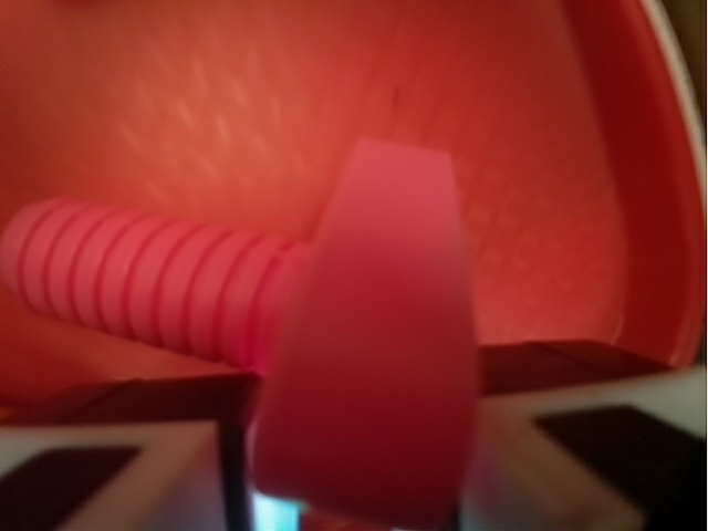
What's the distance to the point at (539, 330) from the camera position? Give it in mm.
About 99 mm
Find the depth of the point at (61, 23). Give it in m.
About 0.078 m
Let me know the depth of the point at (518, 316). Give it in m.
About 0.099 m
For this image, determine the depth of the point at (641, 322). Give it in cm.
About 9.3 cm
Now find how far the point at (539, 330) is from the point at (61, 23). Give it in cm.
About 14.5 cm
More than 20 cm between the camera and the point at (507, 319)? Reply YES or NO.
NO
